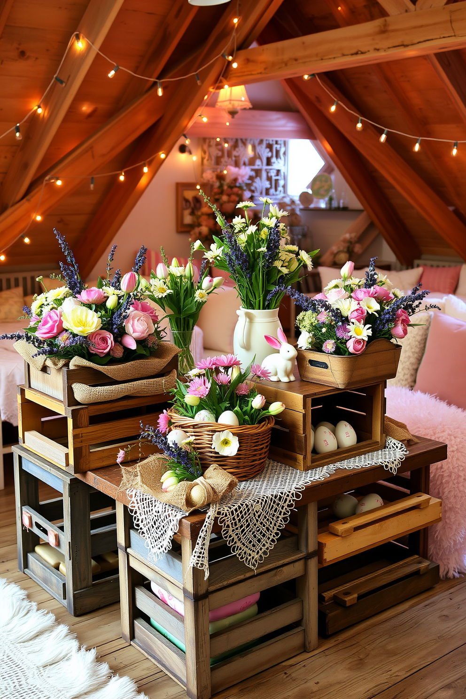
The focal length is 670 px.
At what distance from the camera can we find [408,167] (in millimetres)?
4977

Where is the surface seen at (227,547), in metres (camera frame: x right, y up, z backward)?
(-0.02, -0.61, -2.06)

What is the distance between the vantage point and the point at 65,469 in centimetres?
207

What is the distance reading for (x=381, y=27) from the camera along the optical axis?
3375 mm

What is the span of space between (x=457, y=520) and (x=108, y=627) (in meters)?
1.23

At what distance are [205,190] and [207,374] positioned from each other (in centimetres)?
433

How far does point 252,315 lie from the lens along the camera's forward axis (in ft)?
6.79

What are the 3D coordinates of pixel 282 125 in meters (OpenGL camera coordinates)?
(0.46, 2.12, -6.31)

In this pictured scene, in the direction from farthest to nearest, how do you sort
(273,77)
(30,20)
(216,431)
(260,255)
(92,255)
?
1. (92,255)
2. (273,77)
3. (30,20)
4. (260,255)
5. (216,431)

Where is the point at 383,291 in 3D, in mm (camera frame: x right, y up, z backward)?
(430, 166, -1913)

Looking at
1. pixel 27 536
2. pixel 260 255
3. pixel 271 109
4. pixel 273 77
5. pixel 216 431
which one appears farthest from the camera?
pixel 271 109

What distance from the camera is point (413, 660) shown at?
1876mm

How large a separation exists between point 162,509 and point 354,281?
86 centimetres

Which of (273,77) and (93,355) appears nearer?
(93,355)

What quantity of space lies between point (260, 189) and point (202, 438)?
5084 mm

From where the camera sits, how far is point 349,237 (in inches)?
239

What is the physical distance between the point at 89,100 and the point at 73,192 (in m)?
0.78

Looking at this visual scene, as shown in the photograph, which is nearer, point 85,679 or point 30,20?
point 85,679

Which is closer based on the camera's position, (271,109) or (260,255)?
(260,255)

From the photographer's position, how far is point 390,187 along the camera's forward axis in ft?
18.3

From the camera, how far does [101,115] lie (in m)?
4.18

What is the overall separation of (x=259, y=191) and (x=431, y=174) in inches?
74.5

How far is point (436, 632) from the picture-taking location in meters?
2.01
